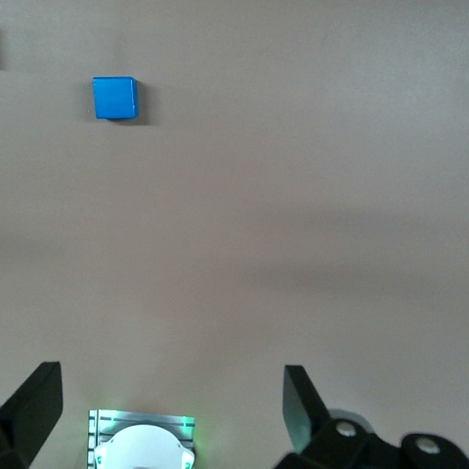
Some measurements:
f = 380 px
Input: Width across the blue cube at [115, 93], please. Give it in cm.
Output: 5.3 cm.
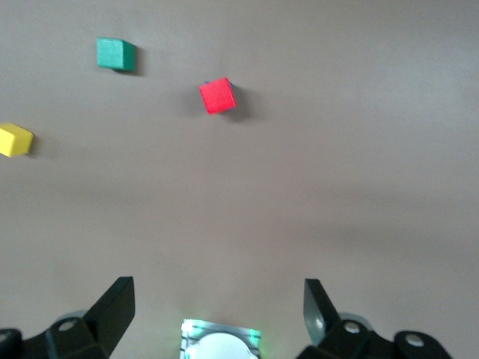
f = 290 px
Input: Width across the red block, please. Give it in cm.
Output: 5.3 cm.
